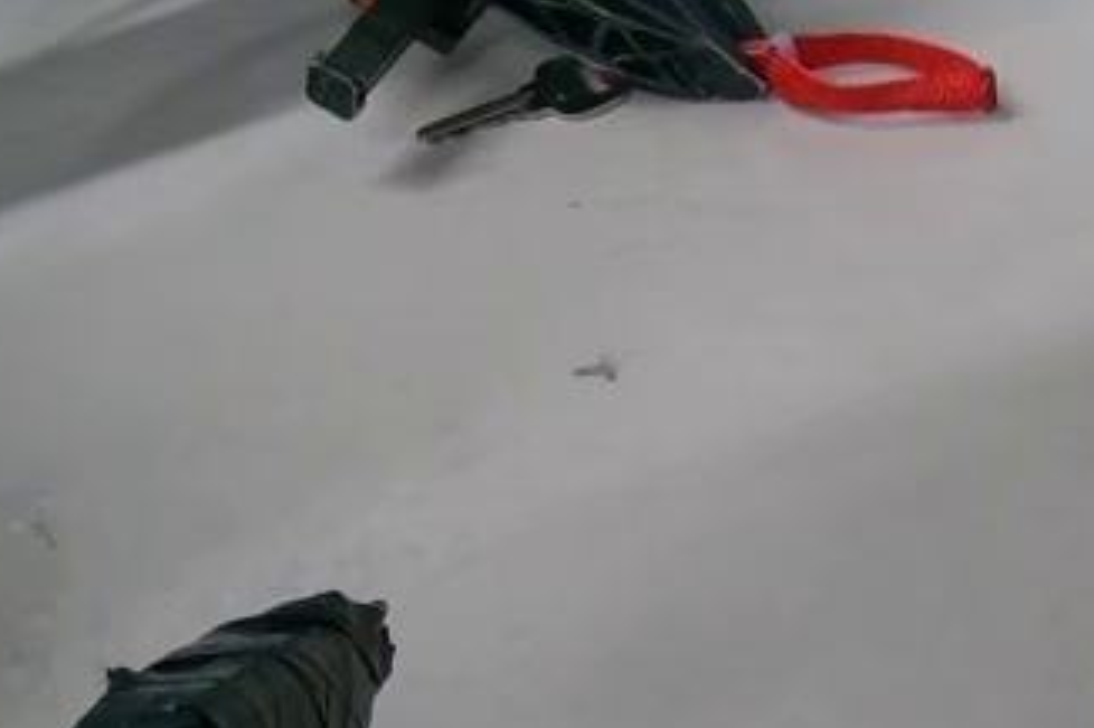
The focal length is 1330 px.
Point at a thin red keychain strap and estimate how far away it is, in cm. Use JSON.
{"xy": [944, 82], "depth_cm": 29.2}
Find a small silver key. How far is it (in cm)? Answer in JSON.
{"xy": [572, 88], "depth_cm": 31.0}
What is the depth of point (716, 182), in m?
0.290
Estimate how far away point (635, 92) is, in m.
0.312
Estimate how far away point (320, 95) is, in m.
0.282
